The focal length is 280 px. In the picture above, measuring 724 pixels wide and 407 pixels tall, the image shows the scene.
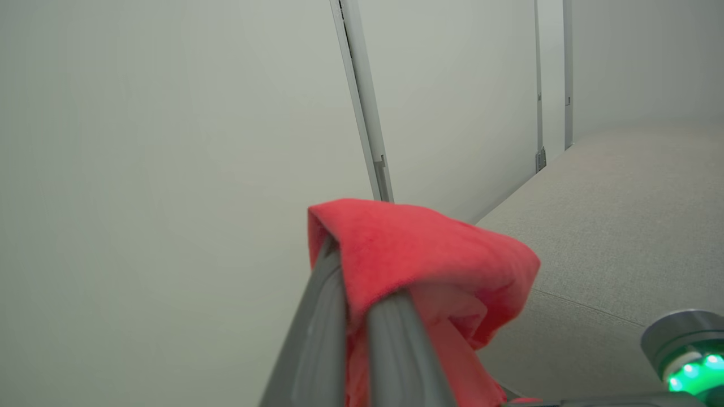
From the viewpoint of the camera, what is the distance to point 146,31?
40.5cm

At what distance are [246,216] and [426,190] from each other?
22.46 inches

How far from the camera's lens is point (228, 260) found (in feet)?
1.733

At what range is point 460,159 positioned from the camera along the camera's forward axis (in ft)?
3.296

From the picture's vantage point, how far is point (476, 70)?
0.993m

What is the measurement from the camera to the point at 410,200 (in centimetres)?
85.8

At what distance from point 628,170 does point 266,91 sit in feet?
2.694

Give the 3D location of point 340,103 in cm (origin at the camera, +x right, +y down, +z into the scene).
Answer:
(-5.2, -21.5, 65.1)

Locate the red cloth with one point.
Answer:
[418, 254]

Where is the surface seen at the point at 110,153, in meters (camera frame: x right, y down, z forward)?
(-0.377, -0.061, 0.398)

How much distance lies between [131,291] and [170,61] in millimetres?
377

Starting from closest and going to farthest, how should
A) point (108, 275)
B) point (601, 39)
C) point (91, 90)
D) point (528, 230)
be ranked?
point (91, 90), point (108, 275), point (528, 230), point (601, 39)

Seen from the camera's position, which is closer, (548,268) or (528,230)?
(548,268)

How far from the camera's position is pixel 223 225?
1.693ft

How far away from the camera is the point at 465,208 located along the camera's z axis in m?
1.072

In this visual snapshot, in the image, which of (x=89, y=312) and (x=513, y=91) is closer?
(x=89, y=312)

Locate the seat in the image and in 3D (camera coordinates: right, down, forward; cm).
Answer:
(611, 237), at (40.3, 7.0, 43.5)

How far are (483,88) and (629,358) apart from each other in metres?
0.948

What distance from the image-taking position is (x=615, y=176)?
61.1 cm
